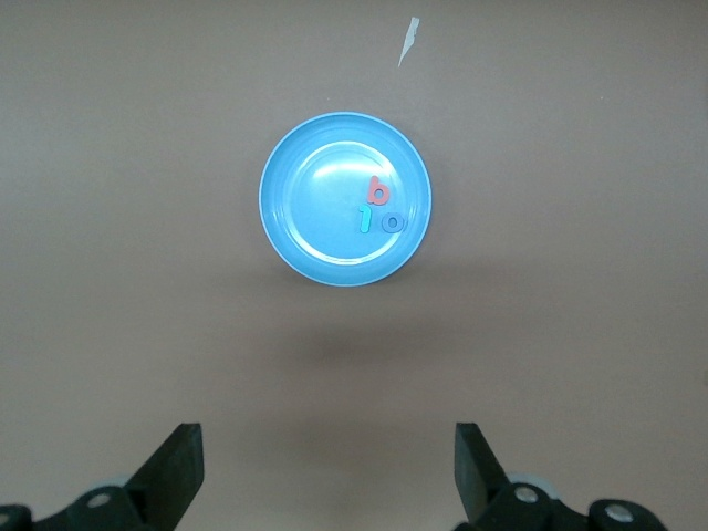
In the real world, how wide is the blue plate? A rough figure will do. ~8 in
